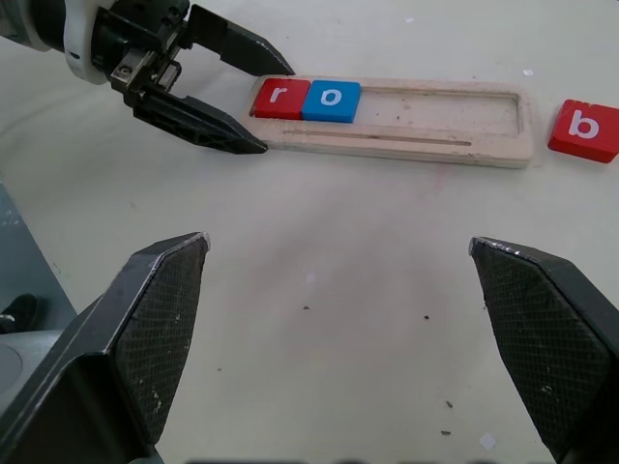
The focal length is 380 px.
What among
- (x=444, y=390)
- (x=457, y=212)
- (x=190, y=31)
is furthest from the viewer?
(x=190, y=31)

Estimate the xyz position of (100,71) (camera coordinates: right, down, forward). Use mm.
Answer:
(-122, -95, 225)

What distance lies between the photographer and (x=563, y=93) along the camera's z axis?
0.22 m

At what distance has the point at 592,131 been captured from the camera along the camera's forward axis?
0.652 feet

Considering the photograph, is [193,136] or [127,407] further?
[193,136]

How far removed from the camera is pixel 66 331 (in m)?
0.06

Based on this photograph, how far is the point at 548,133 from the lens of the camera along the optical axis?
0.688ft

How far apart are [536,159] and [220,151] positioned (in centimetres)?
18.3

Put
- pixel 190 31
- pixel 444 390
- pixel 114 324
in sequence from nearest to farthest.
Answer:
1. pixel 114 324
2. pixel 444 390
3. pixel 190 31

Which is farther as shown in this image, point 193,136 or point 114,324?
point 193,136

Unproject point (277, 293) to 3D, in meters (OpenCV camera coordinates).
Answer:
(-0.014, 0.031, 0.187)

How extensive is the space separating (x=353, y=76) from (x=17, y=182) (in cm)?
24.8

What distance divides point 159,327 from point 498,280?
0.248 feet

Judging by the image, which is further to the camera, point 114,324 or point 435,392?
point 435,392

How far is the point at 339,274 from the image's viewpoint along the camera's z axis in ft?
0.61

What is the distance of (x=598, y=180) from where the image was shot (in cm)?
19.2

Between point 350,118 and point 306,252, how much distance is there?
0.299ft

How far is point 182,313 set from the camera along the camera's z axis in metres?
0.08

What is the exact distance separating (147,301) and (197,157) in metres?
0.19

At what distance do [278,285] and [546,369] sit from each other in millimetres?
133

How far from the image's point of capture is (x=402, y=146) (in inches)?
8.52

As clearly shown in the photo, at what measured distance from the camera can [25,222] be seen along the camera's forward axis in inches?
9.71

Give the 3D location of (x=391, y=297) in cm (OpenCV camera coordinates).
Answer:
(4.0, 3.1, 17.5)
